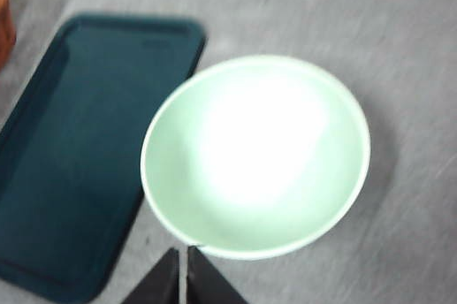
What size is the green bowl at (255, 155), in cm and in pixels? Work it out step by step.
Real span ≈ 13.5 cm
Edges: (141, 157), (369, 157)
Span in pixels = 369 − 141 = 228 px
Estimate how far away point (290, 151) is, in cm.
29.7
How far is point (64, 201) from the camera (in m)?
0.324
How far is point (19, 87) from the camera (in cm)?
40.5
